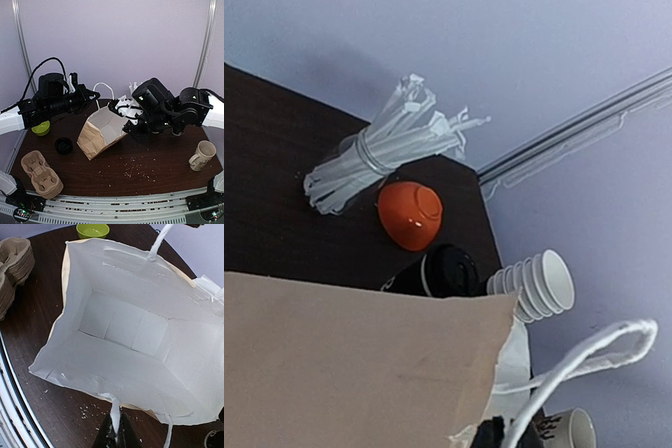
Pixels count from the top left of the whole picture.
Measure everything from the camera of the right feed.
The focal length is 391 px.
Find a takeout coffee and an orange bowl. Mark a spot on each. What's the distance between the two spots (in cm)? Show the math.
Takeout coffee: pixel (437, 272), depth ≈ 44.1 cm
Orange bowl: pixel (410, 213), depth ≈ 56.3 cm
Offset in the image plane ≈ 9.8 cm
Depth offset = 56.3 - 44.1 = 12.2 cm
Distance = sqrt(offset in the image plane^2 + depth offset^2) = sqrt(9.8^2 + 12.2^2) = 15.6 cm
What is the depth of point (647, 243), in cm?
73.1
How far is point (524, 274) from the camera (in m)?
0.53
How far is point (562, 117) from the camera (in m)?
0.81
